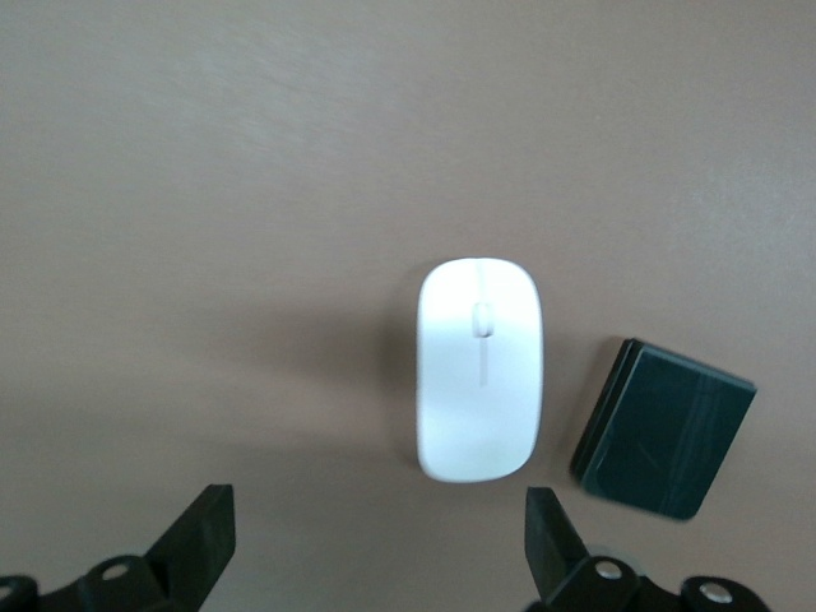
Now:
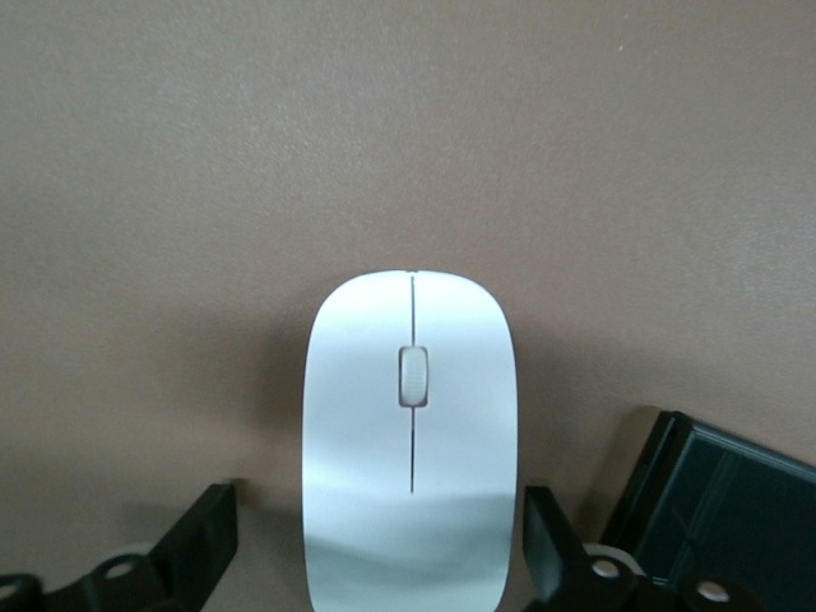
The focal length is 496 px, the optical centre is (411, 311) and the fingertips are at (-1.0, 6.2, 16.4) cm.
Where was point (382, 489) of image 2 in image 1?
[464, 389]
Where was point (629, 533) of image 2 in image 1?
[605, 413]
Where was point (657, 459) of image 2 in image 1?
[622, 367]
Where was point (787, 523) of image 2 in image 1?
[697, 402]
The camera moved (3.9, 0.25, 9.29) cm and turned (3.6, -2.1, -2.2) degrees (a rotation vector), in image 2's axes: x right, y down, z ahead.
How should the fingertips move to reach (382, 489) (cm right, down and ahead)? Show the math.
Match in image 1: (464, 389)
Lens distortion: small
Without the rotation = (464, 389) rotated by (-3.6, 2.1, 2.2) degrees = (480, 424)
Shift in x = 480 − 382 = 98 px
Pixels from centre = 480 − 411 = 69 px
Depth = (focal length × move right − pixels from centre × move ahead) / shift = (496 × 3.9 − 69 × 9.29) / 98 = (1934.4 − 641.01) / 98 = 1293.39 / 98 = 13.2 cm
Right of the camera = (x − centre x) × depth / focal length = (382 − 411) × 13.2 / 496 = -0.8 cm
Down from the camera = (y − centre y) × depth / focal length = (489 − 311) × 13.2 / 496 = 4.7 cm
From the fingertips = (right, down, depth) − fingertips = (-0.8, 4.7, 13.2) − (-1.0, 6.2, 16.4) = (0.2, -1.5, -3.2) cm
Would closing now pinch that exact spot? maybe
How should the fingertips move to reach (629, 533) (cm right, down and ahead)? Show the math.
Match in image 1: (605, 413)
Lens distortion: small
Without the rotation = (605, 413) rotated by (-3.6, 2.1, 2.2) degrees = (625, 456)
Shift in y = 456 − 533 = -77 px
Pixels from centre = 456 − 311 = 145 px
Depth = (focal length × move down − pixels from centre × move ahead) / shift = (496 × 0.25 − 145 × 9.29) / (-77) = (124 − 1347.05) / (-77) = -1223.05 / (-77) = 15.9 cm
Right of the camera = (x − centre x) × depth / focal length = (629 − 411) × 15.9 / 496 = 7.0 cm
Down from the camera = (y − centre y) × depth / focal length = (533 − 311) × 15.9 / 496 = 7.1 cm
From the fingertips = (right, down, depth) − fingertips = (7.0, 7.1, 15.9) − (-1.0, 6.2, 16.4) = (8.0, 0.9, -0.5) cm
Would closing now pinch that exact spot? no
